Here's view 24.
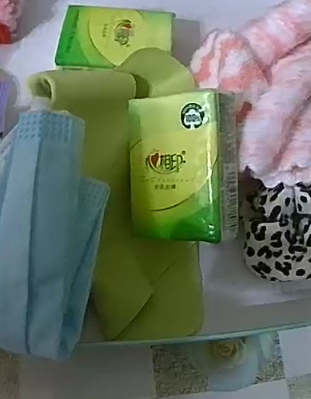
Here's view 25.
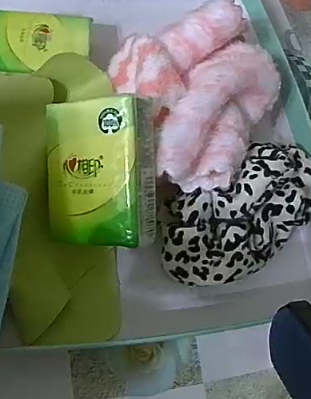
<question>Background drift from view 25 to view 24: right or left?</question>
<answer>right</answer>
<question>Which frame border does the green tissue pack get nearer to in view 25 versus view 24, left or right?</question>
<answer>left</answer>
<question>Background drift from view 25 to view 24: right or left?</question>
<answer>right</answer>
